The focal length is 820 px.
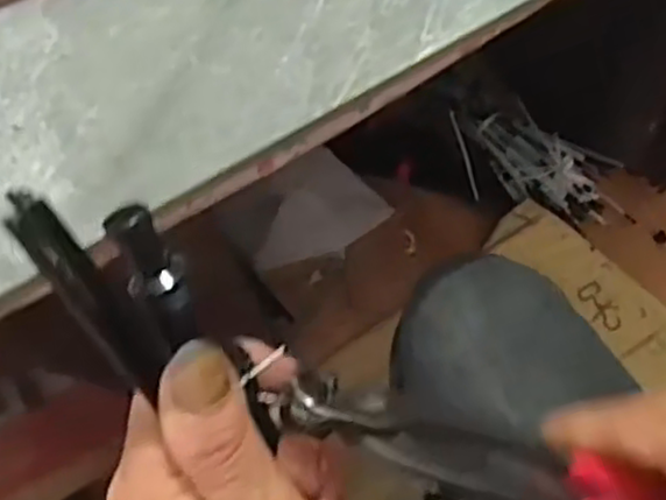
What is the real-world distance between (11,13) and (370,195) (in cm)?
82.6

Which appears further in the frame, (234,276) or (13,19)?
(234,276)

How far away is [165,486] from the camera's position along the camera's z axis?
248 mm

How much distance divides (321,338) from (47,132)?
0.817m

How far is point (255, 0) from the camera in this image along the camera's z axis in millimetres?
419

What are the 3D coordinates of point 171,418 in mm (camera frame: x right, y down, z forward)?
(-45, 47, 236)

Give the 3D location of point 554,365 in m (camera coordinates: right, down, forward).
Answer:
(0.136, 0.070, 0.503)

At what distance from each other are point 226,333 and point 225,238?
0.130 metres

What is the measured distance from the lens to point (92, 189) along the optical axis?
384 millimetres

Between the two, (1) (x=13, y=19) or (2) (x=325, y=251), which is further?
(2) (x=325, y=251)

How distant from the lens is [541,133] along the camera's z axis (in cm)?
116.4

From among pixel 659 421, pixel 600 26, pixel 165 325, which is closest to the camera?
pixel 165 325

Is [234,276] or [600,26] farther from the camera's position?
[234,276]

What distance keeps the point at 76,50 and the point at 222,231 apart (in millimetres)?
729

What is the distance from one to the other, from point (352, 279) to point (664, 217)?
0.474 meters

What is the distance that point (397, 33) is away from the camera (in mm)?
404

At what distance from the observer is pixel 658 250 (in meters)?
1.186

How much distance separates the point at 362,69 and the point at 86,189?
142mm

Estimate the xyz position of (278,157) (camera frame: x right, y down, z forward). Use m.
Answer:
(-0.026, -0.045, 0.403)

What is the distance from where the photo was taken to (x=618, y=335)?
3.800 ft

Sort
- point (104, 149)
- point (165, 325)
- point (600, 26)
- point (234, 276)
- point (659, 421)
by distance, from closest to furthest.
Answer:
point (165, 325), point (659, 421), point (104, 149), point (600, 26), point (234, 276)

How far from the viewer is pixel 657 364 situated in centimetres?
114.4

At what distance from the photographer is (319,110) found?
1.285 feet
